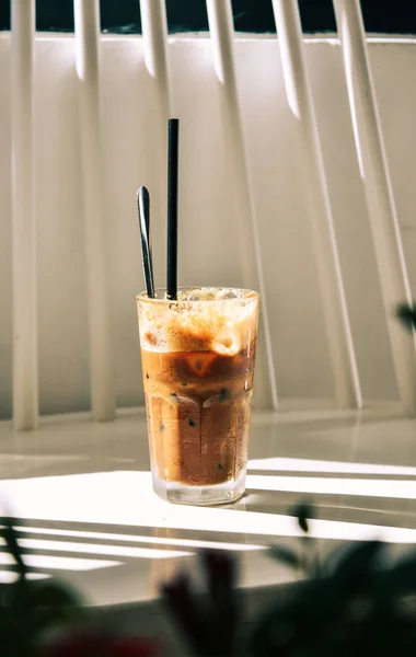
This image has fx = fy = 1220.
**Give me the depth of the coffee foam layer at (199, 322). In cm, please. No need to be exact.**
About 83 cm from the camera.

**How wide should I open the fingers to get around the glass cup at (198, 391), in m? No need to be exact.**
0.07 m wide.

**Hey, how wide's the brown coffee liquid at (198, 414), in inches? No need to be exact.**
The brown coffee liquid at (198, 414): about 3 in.

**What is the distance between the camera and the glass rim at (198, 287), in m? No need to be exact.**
Estimated at 0.91 m.

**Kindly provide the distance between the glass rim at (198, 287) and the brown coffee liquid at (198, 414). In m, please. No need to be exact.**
Somewhere around 0.12 m.

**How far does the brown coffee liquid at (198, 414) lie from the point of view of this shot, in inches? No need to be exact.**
I'd estimate 33 in.

